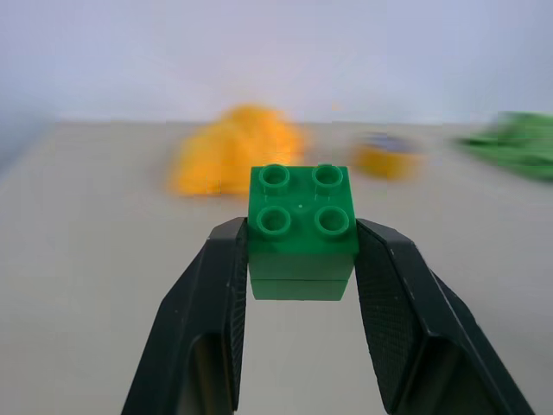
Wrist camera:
How far back is the green cube located at (302, 232) relative to pixel (492, 349), as seen by the camera in centimeters?
=> 3.5 cm
How far does the camera sit from pixel (393, 295) in centimeters?
=> 6.7 cm
Estimate depth: pixel (197, 271). (Unit: centimeters)
=> 7.0 cm
How far does pixel (333, 236) lie from the point of view of this shot in centimeters?
=> 9.1 cm
